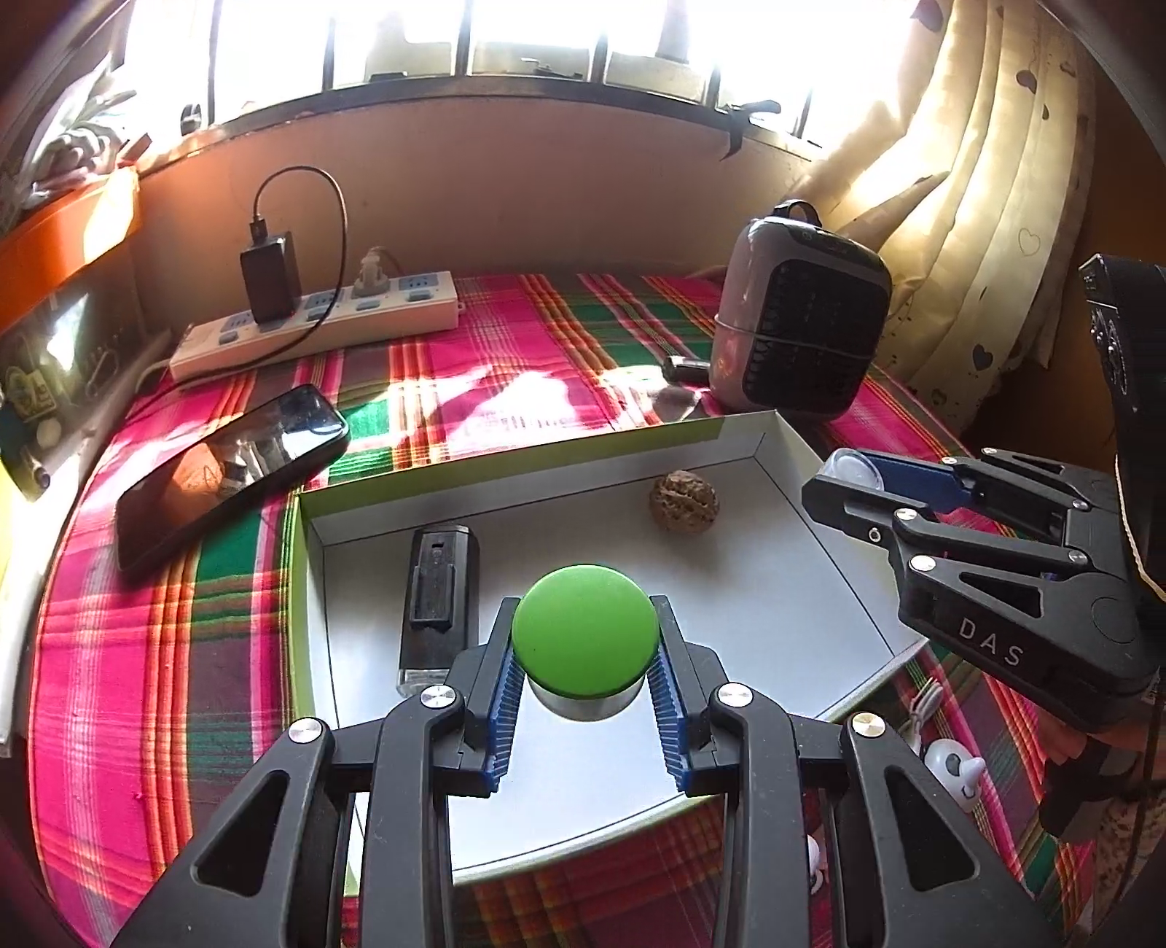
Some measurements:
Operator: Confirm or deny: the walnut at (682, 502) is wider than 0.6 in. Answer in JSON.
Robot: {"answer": true}
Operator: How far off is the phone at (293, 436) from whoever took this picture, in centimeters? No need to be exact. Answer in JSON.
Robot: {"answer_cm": 21}
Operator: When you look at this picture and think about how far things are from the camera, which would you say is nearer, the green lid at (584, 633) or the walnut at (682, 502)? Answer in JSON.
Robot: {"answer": "green lid"}
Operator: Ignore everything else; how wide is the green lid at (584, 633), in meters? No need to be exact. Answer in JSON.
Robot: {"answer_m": 0.03}
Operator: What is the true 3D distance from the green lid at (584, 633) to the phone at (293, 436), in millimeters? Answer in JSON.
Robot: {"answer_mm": 207}
